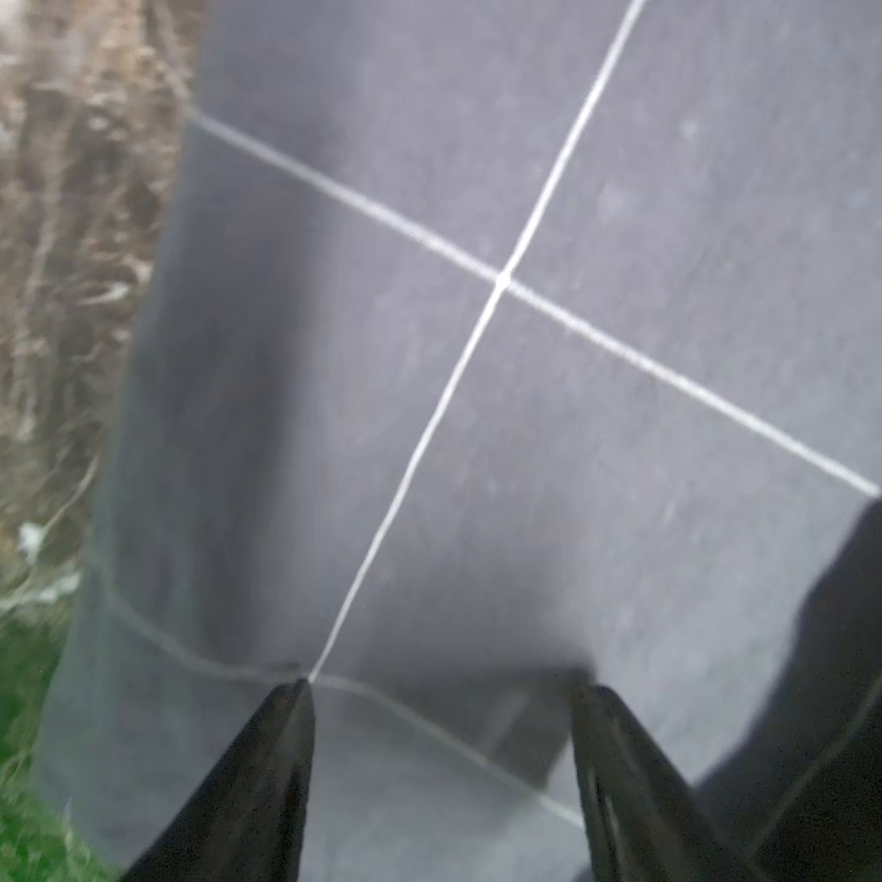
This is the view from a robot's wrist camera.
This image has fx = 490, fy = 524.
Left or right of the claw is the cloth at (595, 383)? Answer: right
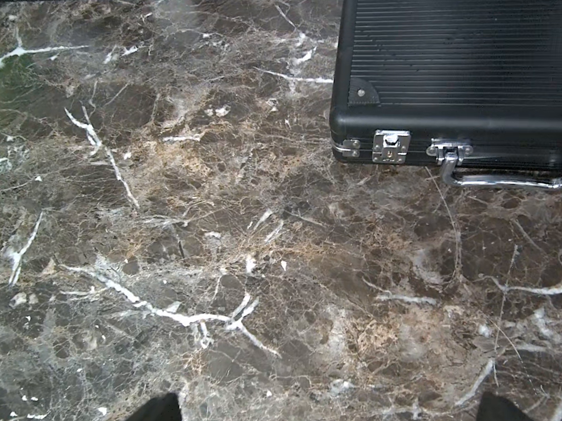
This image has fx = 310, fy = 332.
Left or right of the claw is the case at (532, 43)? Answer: right
